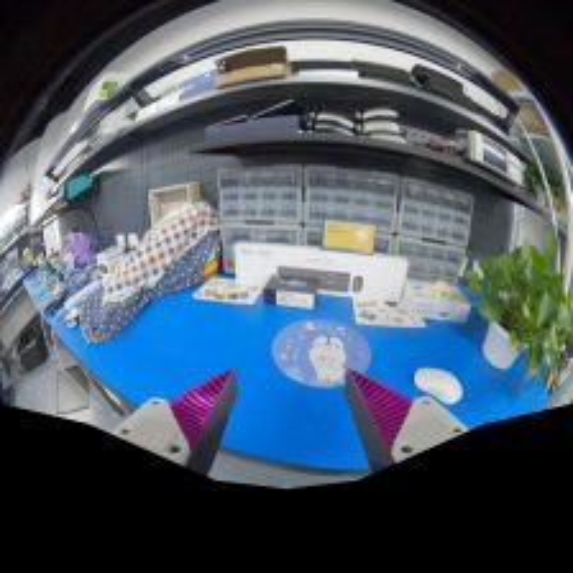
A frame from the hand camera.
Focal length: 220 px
The camera is separated from the white mouse seen at (441, 387) by 12.2 inches.
The camera is separated from the blue table cover seen at (180, 346) by 18.0 inches.
The blue table cover seen at (180, 346) lies at a distance from the white box seen at (303, 264) of about 15.9 inches.
In this image, the depth of the spot at (446, 190) is roughly 19.7 inches.
The distance from the camera to the white box seen at (303, 264) comes out to 25.8 inches.
The distance separating the white mouse seen at (441, 387) and the spot at (144, 387) is roughly 22.4 inches.
